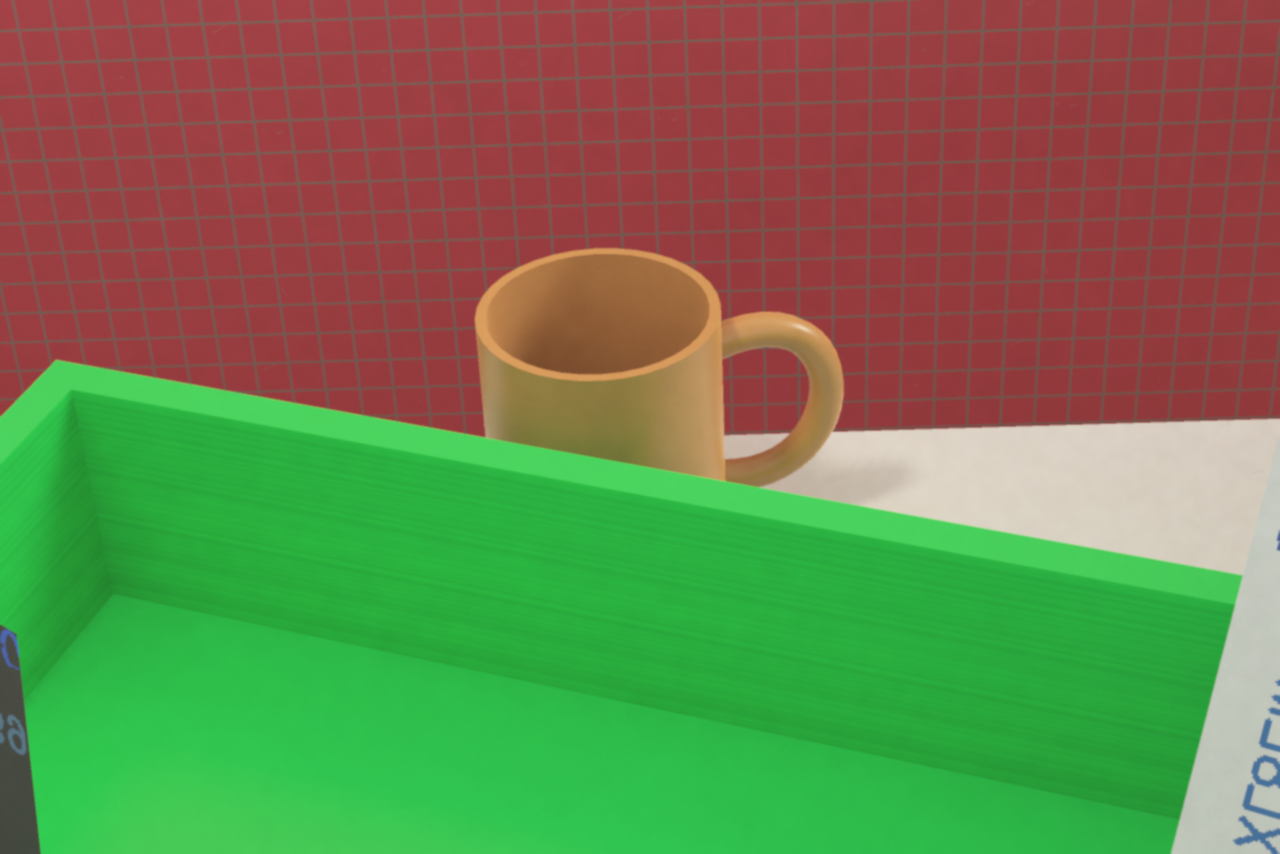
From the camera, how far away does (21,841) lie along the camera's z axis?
0.511 m

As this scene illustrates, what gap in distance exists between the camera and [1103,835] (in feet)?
2.114

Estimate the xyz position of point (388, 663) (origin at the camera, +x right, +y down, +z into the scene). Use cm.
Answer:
(-7.0, 6.6, 71.1)

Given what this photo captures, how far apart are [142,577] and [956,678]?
240mm

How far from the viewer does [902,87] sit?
0.985m

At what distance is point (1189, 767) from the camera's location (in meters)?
0.637

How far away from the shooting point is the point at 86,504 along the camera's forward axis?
0.719 m

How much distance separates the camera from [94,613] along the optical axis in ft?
2.406

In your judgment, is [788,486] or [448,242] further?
[448,242]

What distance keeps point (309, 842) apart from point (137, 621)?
10.9 cm

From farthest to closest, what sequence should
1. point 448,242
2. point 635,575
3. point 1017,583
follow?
point 448,242 → point 635,575 → point 1017,583

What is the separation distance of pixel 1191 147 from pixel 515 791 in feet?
1.520

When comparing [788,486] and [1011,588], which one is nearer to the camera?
[1011,588]

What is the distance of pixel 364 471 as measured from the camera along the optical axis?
2.228 feet

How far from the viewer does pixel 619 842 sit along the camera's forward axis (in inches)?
25.57

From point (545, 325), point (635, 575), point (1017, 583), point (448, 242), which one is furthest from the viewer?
point (448, 242)

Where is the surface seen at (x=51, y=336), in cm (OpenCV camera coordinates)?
(-24.3, -3.7, 105.3)

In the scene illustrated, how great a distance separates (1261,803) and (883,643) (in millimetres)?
276

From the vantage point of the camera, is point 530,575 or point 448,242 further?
point 448,242

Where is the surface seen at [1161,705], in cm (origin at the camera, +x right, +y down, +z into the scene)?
(12.9, 6.9, 62.9)

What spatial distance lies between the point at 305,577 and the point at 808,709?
14.6cm

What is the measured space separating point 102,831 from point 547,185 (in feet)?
1.366

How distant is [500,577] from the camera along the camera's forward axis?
2.243ft
